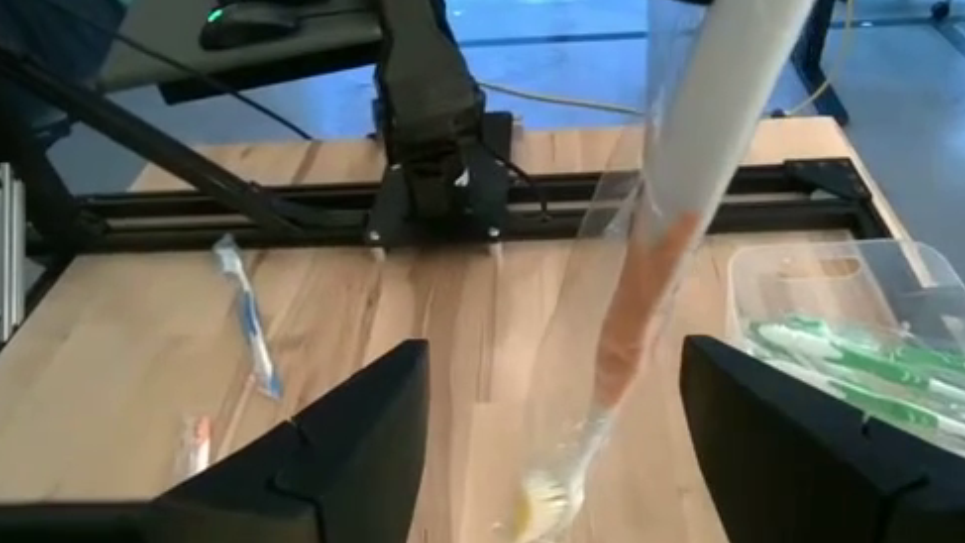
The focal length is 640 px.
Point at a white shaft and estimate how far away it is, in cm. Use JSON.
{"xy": [746, 38], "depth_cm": 8.1}
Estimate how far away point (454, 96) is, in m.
0.495
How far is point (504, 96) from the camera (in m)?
2.619
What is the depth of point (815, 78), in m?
2.423
